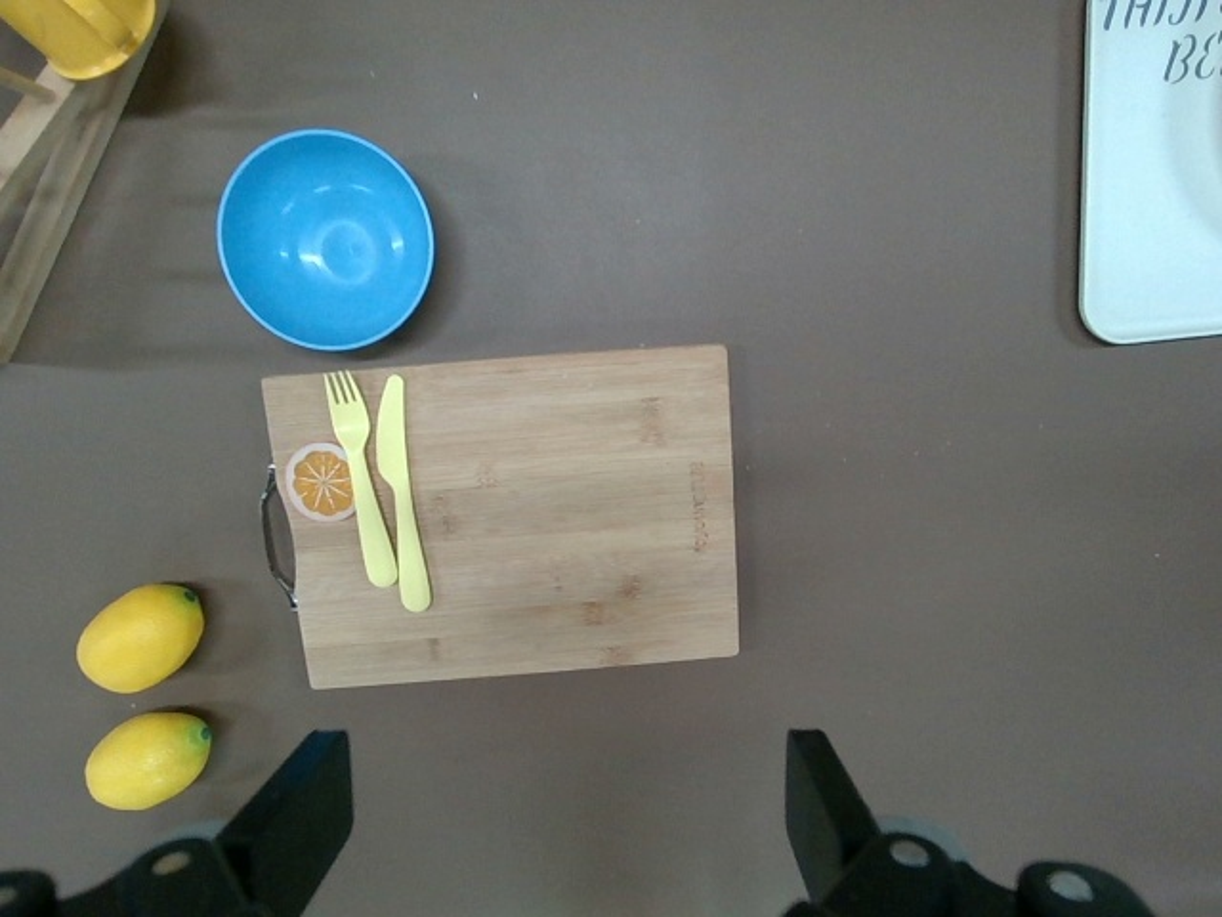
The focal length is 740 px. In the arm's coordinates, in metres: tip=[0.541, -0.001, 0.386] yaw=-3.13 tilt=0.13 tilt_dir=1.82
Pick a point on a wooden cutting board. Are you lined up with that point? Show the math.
Wooden cutting board: at (575, 472)
Spot straight below the gripper: (586, 442)
Error right in the image ≈ -0.008 m
Error up in the image ≈ -0.022 m
Image right, in the arm's axes = (cos(yaw), sin(yaw)) = (cos(-3.13), sin(-3.13)) = (-1.000, -0.012)
Image up, in the arm's axes = (-sin(yaw), cos(yaw)) = (0.012, -1.000)
Move = error right * image right + error up * image up = -0.008 * (-1.000, -0.012) + (-0.022) * (0.012, -1.000) = (0.008, 0.022) m
Target = tip + move = (0.541, -0.001) + (0.008, 0.022) = (0.549, 0.021) m
Distance to move = sqrt(0.008^2 + 0.022^2) = 0.023 m
Lined up (within 0.02 m)? 0.023 >= 0.02, so no
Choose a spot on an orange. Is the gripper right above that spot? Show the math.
Orange: at (319, 482)
Spot straight below the gripper: (586, 442)
Error right in the image ≈ -0.190 m
Error up in the image ≈ -0.023 m
Image right, in the arm's axes = (cos(yaw), sin(yaw)) = (cos(-3.13), sin(-3.13)) = (-1.000, -0.012)
Image up, in the arm's axes = (-sin(yaw), cos(yaw)) = (0.012, -1.000)
Move = error right * image right + error up * image up = -0.190 * (-1.000, -0.012) + (-0.023) * (0.012, -1.000) = (0.190, 0.025) m
Target = tip + move = (0.541, -0.001) + (0.190, 0.025) = (0.731, 0.024) m
Distance to move = sqrt(0.190^2 + 0.025^2) = 0.192 m
Lined up (within 0.02 m)? 0.192 >= 0.02, so no
